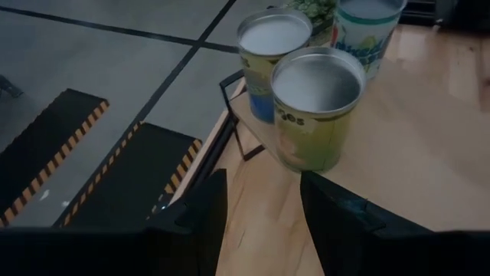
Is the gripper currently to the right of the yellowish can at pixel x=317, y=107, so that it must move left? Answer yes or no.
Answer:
No
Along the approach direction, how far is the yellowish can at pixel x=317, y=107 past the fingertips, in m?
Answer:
0.067 m
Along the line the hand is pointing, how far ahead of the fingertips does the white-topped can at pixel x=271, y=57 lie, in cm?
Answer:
11.6 cm
